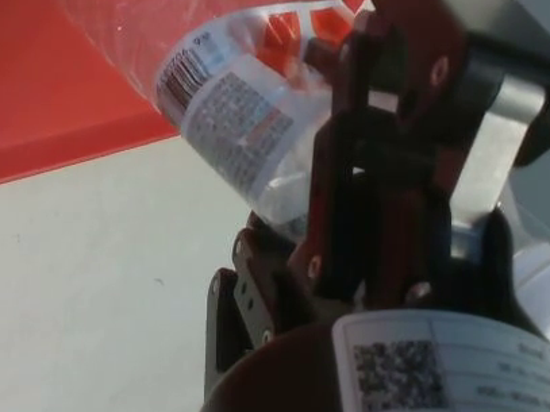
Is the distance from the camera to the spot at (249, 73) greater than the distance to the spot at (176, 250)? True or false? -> False.
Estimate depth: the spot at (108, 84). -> 38.5 cm.
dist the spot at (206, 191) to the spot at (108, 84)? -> 14.3 cm.
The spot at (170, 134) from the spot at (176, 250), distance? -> 13.0 cm.
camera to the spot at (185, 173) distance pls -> 48.5 cm.
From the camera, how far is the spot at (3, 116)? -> 35.4 cm.
